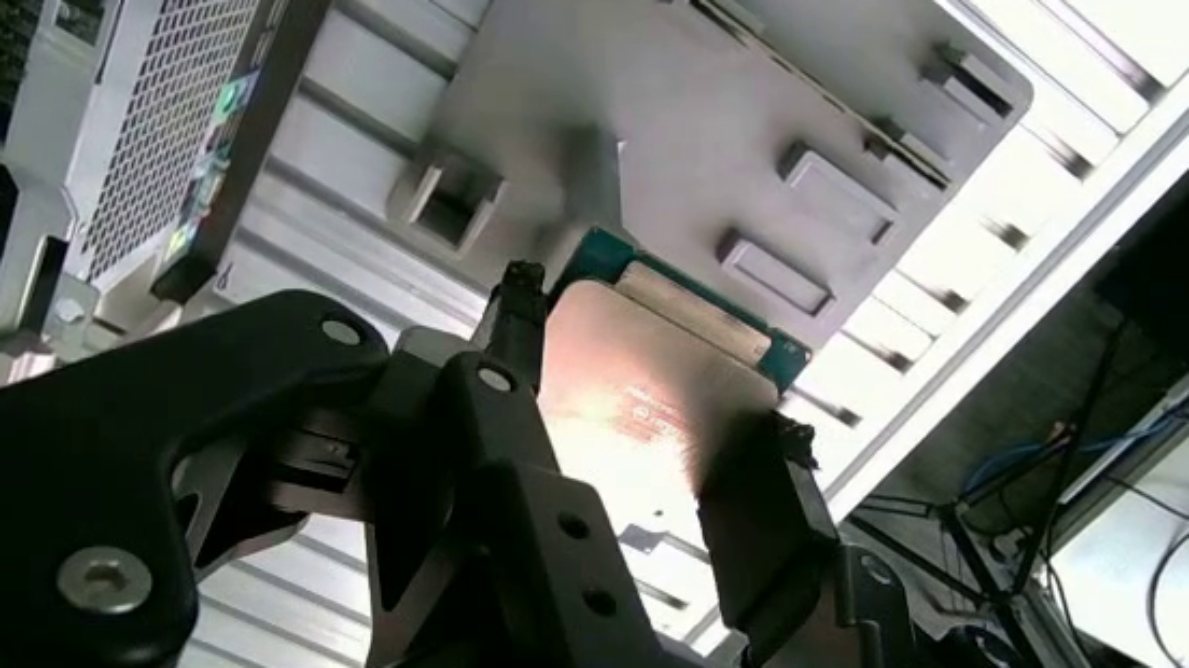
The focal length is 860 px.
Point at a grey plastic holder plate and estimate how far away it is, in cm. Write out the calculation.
Pixel: (593, 44)
Edge pixels: (460, 72), (977, 167)
Span in the image = √((977 - 460)² + (167 - 72)²) = 526 px
True span ≈ 23.4 cm
Distance from the camera = focal length × true span / span in the image = 860 × 23.4 / 526 = 38.3 cm
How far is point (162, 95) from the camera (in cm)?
26.8
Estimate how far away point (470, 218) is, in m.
0.364
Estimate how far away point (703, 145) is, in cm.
38.1
